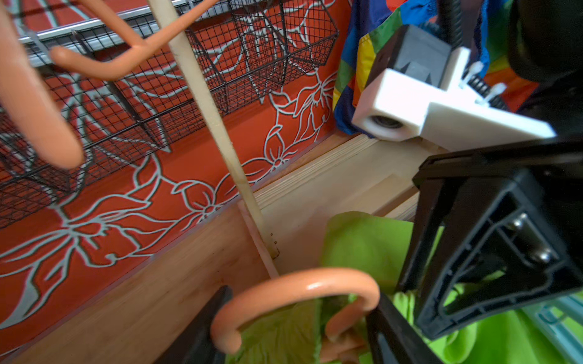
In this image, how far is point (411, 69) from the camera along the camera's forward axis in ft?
0.332

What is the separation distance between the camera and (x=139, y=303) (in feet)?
1.391

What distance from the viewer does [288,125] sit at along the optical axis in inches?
23.31

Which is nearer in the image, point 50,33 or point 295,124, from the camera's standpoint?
point 50,33

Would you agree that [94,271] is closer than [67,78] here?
No

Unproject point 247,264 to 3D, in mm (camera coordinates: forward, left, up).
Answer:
(440, 91, -162)

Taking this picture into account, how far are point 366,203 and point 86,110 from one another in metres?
0.536

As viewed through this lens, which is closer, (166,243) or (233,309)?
(233,309)

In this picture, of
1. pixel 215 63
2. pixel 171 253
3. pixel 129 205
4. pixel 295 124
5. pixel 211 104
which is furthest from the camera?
pixel 295 124

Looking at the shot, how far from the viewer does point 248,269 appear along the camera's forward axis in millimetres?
433

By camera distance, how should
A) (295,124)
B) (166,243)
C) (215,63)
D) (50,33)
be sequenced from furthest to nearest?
(295,124) > (166,243) > (215,63) > (50,33)

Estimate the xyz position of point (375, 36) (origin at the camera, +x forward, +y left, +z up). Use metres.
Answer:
(0.392, -0.162, 0.264)

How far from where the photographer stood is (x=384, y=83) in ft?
0.323

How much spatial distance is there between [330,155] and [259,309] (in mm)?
520

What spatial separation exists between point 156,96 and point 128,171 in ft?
0.480

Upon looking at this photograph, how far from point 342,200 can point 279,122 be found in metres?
0.261

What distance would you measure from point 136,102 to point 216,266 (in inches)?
12.81

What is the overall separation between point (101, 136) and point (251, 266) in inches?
13.41

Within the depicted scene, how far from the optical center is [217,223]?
0.523 m

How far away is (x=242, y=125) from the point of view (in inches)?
20.01

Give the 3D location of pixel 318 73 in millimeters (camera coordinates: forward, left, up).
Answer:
(573, -75, 286)

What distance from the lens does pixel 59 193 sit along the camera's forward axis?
352 mm

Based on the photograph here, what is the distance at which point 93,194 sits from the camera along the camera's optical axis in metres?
0.384
